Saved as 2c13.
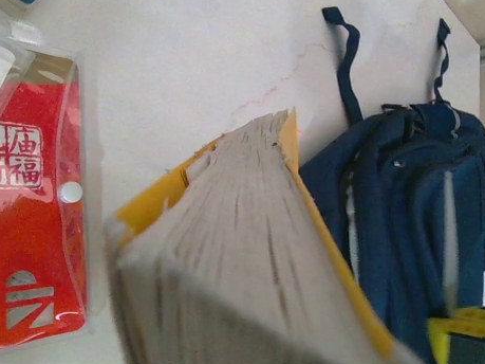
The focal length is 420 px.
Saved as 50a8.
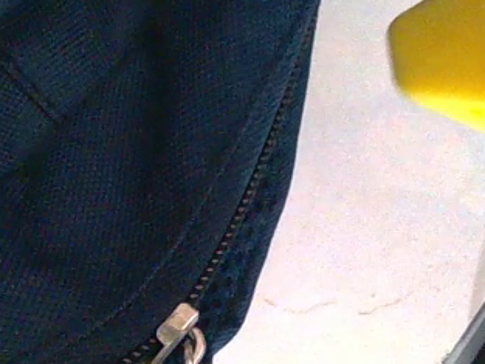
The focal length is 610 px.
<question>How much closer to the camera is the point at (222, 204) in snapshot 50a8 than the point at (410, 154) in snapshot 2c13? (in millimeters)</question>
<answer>265 millimetres</answer>
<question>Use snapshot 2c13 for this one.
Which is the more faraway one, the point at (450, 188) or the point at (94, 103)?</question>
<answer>the point at (450, 188)</answer>
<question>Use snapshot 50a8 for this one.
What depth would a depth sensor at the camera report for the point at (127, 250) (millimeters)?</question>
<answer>114 millimetres</answer>
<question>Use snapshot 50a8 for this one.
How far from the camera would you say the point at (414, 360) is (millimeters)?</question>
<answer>233 millimetres</answer>
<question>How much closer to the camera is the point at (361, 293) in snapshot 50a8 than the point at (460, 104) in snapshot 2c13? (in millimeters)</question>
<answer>465 millimetres</answer>
